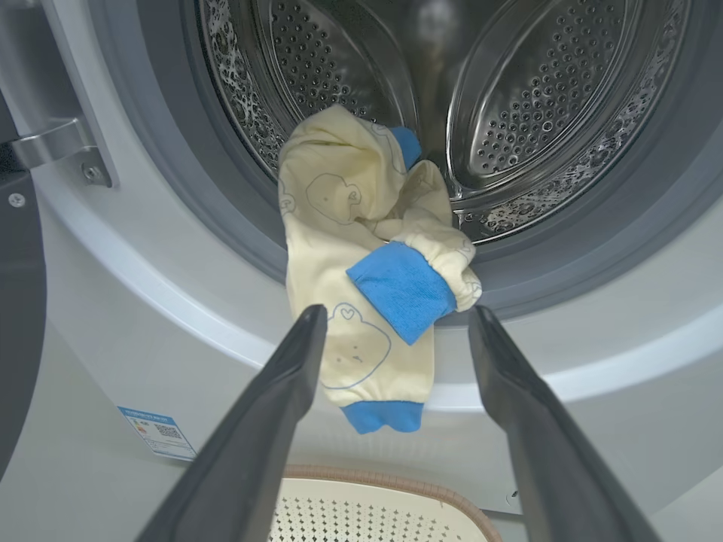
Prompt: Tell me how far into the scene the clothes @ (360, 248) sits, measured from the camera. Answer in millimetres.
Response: 242 millimetres

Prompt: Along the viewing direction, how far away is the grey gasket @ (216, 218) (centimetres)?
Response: 23.1 centimetres

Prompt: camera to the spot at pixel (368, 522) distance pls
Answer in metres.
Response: 0.351 metres

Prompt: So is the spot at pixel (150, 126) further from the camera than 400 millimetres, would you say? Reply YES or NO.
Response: NO

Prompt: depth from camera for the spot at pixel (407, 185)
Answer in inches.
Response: 11.9 inches

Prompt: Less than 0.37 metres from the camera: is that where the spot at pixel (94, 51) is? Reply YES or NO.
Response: YES

